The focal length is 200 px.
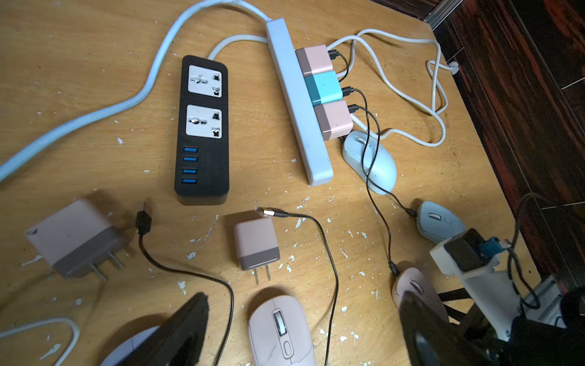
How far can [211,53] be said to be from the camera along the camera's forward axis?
270 mm

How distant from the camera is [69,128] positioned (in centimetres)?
17.2

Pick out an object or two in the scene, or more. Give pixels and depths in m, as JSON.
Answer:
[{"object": "grey-blue mouse", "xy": [440, 221], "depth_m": 0.333}, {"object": "pale power strip", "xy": [297, 101], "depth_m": 0.260}, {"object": "pale blue mouse", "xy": [384, 171], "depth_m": 0.308}, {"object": "black power strip", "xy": [202, 126], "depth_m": 0.213}]

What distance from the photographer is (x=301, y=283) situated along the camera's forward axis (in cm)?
24.3

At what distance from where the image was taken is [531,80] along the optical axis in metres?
0.471

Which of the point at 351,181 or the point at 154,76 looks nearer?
the point at 154,76

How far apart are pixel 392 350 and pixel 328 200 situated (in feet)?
0.649

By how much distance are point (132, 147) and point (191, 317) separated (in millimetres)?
198

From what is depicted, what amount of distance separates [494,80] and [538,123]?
140 mm

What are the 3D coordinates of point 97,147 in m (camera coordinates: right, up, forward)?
(-0.195, 0.034, 0.197)

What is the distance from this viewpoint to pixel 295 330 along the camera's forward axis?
20.4 centimetres

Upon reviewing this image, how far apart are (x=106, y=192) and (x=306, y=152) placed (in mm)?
201

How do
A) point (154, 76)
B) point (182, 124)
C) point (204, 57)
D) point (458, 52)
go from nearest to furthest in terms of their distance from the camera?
1. point (182, 124)
2. point (154, 76)
3. point (204, 57)
4. point (458, 52)

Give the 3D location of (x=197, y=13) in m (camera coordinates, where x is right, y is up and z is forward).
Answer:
(-0.144, 0.224, 0.287)

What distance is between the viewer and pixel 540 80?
45.9 centimetres

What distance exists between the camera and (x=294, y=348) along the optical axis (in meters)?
0.194

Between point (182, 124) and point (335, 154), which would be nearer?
point (182, 124)

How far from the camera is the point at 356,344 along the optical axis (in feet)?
0.818
